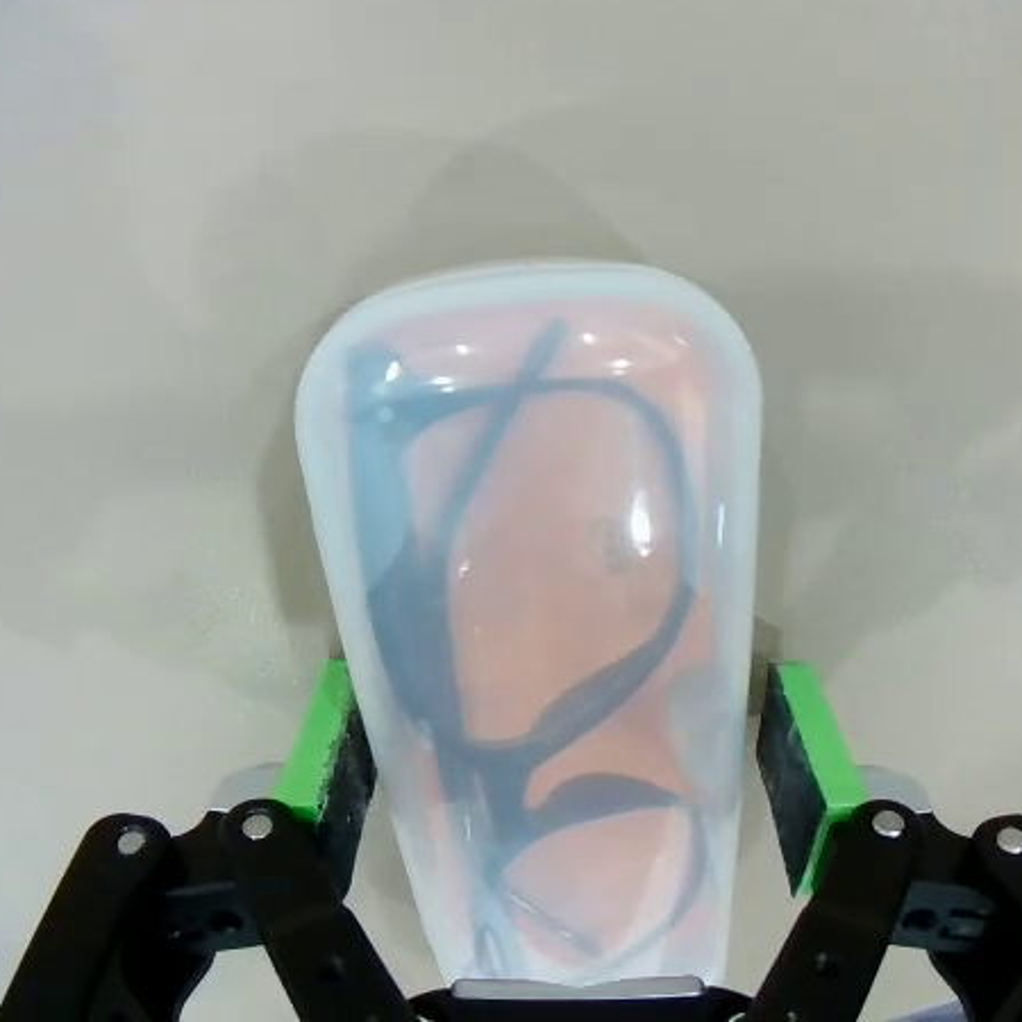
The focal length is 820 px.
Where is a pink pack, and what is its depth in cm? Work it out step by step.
Pixel: (541, 593)
Opposite edges: (339, 624), (748, 624)
Size in the image = 748 − 339 = 409 px
Actual size ≈ 6.3 cm
Distance = focal length × actual size / size in the image = 820 × 6.3 / 409 = 12.6 cm
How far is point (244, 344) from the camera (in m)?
0.119
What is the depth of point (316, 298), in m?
0.117
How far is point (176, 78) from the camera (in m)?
0.101
